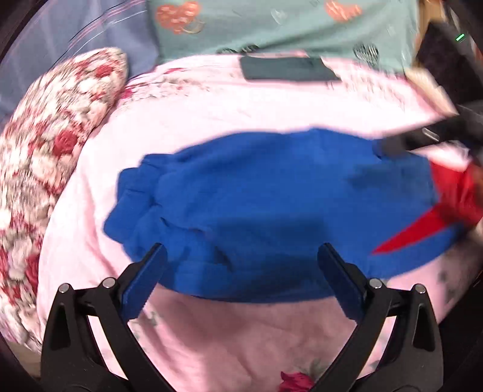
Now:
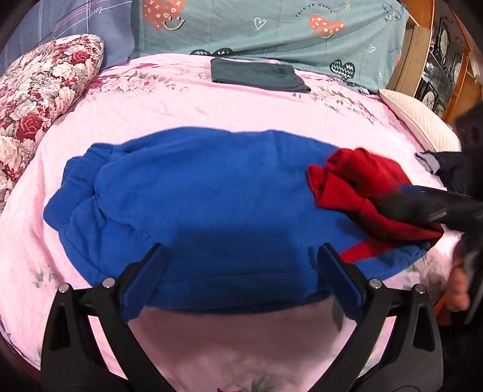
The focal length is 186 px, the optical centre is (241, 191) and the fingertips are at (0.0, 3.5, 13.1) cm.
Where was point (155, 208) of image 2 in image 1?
[220, 212]
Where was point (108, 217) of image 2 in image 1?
[172, 225]
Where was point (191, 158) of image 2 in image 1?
[247, 161]
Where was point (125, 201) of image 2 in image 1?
[189, 208]
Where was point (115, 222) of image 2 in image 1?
[181, 229]
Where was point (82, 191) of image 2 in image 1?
[142, 202]
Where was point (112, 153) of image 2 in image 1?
[167, 163]
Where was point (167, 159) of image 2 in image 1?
[224, 164]
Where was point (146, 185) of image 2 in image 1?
[207, 192]
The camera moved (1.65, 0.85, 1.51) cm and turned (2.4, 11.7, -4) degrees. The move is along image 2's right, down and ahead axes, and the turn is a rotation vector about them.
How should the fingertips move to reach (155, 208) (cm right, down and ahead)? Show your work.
In image 1: (220, 212)
Lens distortion: too large to triangulate
Depth by eye: about 13.8 cm
Right of the camera: about -6.9 cm
Down from the camera: about 1.4 cm
Offset = (right, down, depth) - fingertips = (-6.9, 1.4, 13.8) - (0.0, 3.5, 13.1) = (-6.9, -2.1, 0.7) cm
Between the fingers? no
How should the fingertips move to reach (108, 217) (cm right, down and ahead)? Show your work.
In image 1: (172, 225)
Lens distortion: too large to triangulate
Depth by eye: about 12.7 cm
Right of the camera: about -11.3 cm
Down from the camera: about 2.2 cm
Offset = (right, down, depth) - fingertips = (-11.3, 2.2, 12.7) - (0.0, 3.5, 13.1) = (-11.3, -1.3, -0.4) cm
Between the fingers? no
